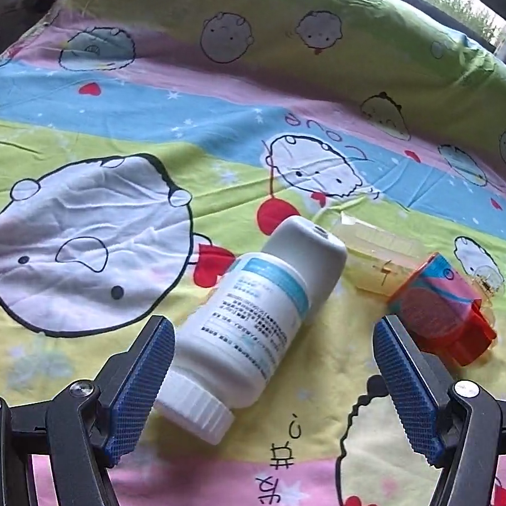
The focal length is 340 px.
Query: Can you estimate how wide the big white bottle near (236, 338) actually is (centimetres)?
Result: approx. 4.5cm
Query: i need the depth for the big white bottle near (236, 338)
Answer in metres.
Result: approx. 0.145m
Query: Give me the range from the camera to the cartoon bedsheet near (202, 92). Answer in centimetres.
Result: approx. 38.0cm
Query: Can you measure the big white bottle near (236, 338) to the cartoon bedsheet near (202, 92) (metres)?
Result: approx. 0.325m
